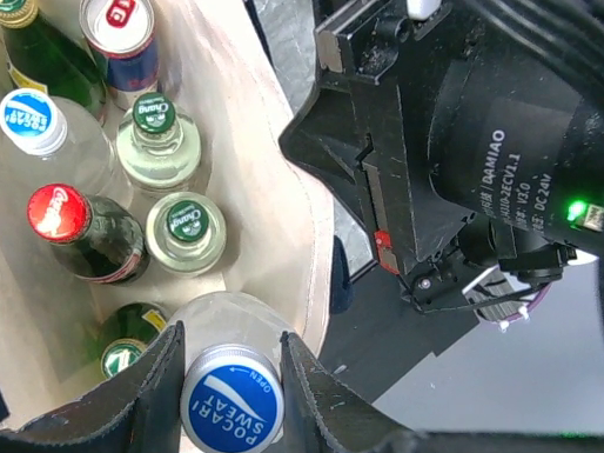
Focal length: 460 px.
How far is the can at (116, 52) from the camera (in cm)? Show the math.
Real span ~ 4.8 cm
Edges: (92, 55), (157, 49)
Span in the image = sqrt((157 - 92)**2 + (55 - 49)**2) = 65 px
Depth = focal length * real span / span in the image = 460 * 4.8 / 65 = 34.0 cm
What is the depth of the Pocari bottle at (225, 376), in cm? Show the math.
Real span ~ 2.6 cm
Edges: (184, 380), (279, 371)
Span in the image = sqrt((279 - 184)**2 + (380 - 371)**2) = 95 px
Depth = focal length * real span / span in the image = 460 * 2.6 / 95 = 12.6 cm
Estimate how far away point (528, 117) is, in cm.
10.4
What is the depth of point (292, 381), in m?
0.112
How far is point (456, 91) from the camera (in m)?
0.112
